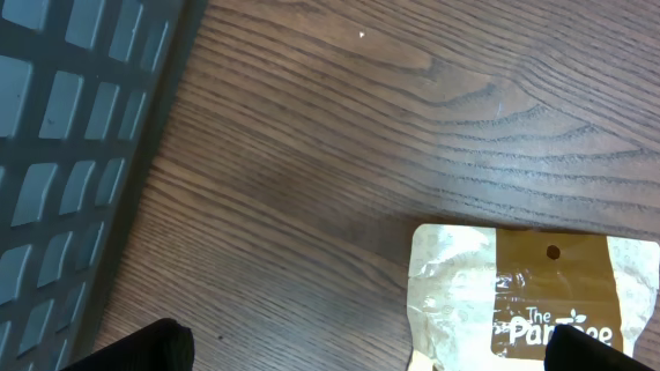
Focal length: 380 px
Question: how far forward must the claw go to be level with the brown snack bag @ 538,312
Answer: 7.7 cm

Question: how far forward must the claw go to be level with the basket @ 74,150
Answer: 8.1 cm

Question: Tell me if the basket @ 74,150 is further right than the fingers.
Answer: No

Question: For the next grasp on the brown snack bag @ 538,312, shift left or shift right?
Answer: Right

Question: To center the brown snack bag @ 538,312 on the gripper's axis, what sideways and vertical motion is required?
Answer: Right 8.9 cm; down 5.9 cm

